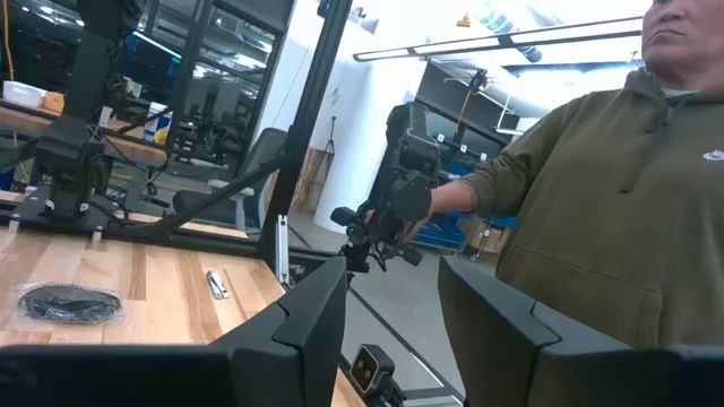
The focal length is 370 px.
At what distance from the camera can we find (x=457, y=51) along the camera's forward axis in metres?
3.06

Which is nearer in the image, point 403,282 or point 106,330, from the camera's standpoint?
point 106,330

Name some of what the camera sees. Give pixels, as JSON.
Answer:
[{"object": "olive hoodie", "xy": [611, 204]}]

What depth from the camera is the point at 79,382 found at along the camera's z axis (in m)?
0.04

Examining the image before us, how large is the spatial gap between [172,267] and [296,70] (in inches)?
168.94

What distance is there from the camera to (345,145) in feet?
15.56

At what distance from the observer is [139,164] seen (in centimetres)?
177.2

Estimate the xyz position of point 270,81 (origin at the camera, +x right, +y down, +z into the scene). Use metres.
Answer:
(-1.139, -1.522, 4.448)

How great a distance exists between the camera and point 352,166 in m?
4.64

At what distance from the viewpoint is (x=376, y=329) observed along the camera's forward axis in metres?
2.60

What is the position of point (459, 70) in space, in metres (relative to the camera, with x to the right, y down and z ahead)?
(1.351, -1.933, 5.178)

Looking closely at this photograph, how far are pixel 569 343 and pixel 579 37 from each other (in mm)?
2592

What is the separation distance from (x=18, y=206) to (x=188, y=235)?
264 mm

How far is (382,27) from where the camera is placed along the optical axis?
428.4 centimetres

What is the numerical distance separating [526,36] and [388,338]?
7.289ft

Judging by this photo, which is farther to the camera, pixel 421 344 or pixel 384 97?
pixel 384 97

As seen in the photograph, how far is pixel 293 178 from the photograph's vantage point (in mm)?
783

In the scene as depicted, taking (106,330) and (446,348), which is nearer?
(106,330)
